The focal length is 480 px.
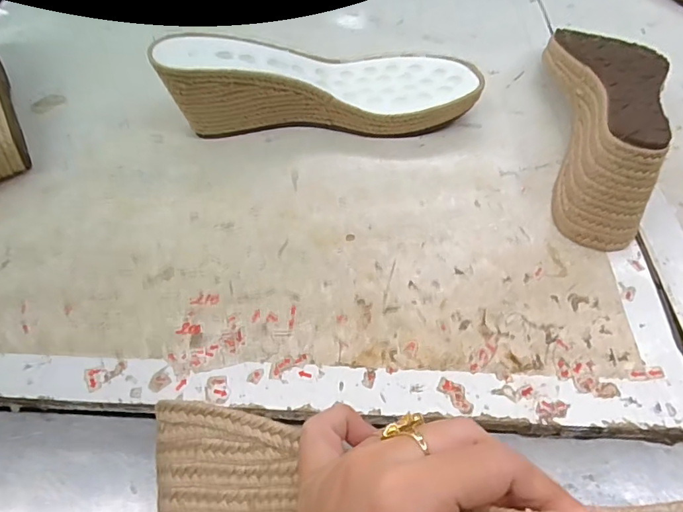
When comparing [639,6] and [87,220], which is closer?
[87,220]

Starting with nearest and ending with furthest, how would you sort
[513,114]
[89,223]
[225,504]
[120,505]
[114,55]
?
[225,504]
[120,505]
[89,223]
[513,114]
[114,55]

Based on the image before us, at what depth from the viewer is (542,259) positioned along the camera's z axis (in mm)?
319

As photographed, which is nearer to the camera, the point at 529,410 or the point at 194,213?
the point at 529,410

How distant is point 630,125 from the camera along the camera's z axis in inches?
11.76

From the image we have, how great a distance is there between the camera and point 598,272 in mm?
314

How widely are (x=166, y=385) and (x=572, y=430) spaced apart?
0.22 metres

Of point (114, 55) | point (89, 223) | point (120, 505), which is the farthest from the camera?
point (114, 55)

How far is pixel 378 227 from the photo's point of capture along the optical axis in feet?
1.12

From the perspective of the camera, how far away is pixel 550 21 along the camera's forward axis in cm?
51.9

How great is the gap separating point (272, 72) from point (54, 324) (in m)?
0.23

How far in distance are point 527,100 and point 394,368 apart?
29.1 centimetres

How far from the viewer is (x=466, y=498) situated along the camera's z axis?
15.8cm

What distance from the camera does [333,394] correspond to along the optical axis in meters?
0.27

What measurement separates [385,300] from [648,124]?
19.9cm

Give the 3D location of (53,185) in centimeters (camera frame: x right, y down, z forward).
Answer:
(-22.7, -5.6, 38.1)

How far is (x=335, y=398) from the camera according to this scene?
266 mm

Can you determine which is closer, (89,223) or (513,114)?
(89,223)

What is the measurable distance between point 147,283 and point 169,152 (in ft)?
0.44

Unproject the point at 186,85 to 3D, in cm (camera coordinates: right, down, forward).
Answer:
(-11.6, -12.8, 36.2)

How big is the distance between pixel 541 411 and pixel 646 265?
134mm

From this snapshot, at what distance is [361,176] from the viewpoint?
37.3 cm

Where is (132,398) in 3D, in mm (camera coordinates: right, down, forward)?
(-116, 80, 269)
